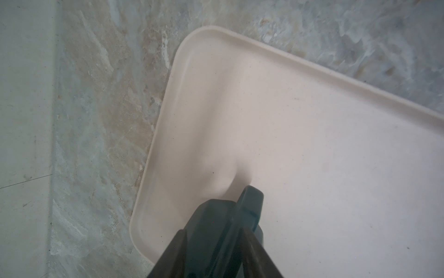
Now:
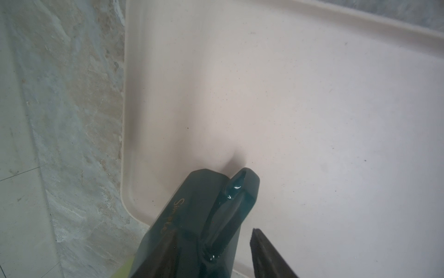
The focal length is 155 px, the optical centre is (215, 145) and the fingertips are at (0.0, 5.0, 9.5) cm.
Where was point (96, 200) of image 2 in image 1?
[101, 221]
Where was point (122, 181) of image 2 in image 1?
[135, 210]
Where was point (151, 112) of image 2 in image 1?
[178, 150]
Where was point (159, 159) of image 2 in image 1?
[177, 197]
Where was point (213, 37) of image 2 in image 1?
[255, 95]
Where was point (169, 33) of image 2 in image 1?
[211, 83]
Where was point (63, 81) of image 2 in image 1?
[96, 104]
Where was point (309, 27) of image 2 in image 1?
[357, 106]
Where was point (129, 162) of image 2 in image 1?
[145, 193]
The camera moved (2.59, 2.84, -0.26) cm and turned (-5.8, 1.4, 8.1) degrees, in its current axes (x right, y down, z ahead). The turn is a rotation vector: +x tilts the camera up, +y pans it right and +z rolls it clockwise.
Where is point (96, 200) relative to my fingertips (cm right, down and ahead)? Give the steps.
In image 1: (101, 221)
Lens distortion: small
Corrected for the turn = (101, 221) rotated by (5.8, -1.4, -8.1) degrees = (111, 218)
Parallax in y = 218 − 200 = 18 px
Pixels from centre = 218 − 145 = 73 px
Depth = (focal length × move down − pixels from centre × move ahead) ÷ parallax = (155 × 2.84 − 73 × (-0.26)) ÷ 18 = (440.2 − (-18.98)) ÷ 18 = 459.18 ÷ 18 = 25.5 cm
Right of the camera ≈ -19.7 cm
Down from the camera ≈ 8.3 cm
Offset = (right, down, depth) − fingertips = (-19.7, 8.3, 25.5) − (0.0, 5.0, 9.5) = (-19.7, 3.3, 16.0) cm
Would closing now pinch that exact spot? no
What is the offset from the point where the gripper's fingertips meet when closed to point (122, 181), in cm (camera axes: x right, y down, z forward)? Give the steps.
In image 1: (135, 210)
Lens distortion: small
Corrected for the turn = (135, 210) rotated by (5.8, -1.4, -8.1) degrees = (142, 203)
Parallax in y = 203 − 181 = 22 px
Pixels from centre = 203 − 145 = 58 px
Depth = (focal length × move down − pixels from centre × move ahead) ÷ parallax = (155 × 2.84 − 58 × (-0.26)) ÷ 22 = (440.2 − (-15.08)) ÷ 22 = 455.28 ÷ 22 = 20.7 cm
Right of the camera ≈ -12.4 cm
Down from the camera ≈ 4.4 cm
Offset = (right, down, depth) − fingertips = (-12.4, 4.4, 20.7) − (0.0, 5.0, 9.5) = (-12.4, -0.6, 11.2) cm
Would closing now pinch that exact spot? no
